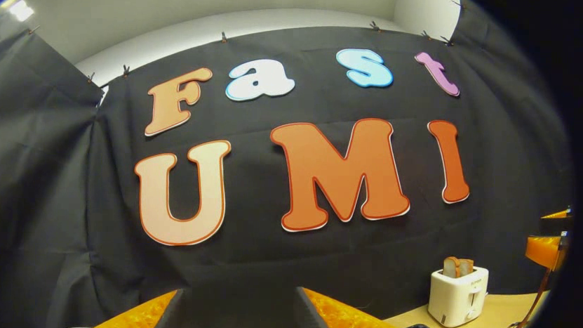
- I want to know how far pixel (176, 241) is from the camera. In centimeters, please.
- 51.8 cm.
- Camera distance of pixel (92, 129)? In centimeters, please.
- 77.1 cm.
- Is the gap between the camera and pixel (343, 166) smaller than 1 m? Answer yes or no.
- Yes.
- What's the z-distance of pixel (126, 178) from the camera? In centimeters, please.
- 65.4 cm.
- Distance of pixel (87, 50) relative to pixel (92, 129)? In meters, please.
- 1.088 m.
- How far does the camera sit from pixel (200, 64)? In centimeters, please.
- 87.9 cm.
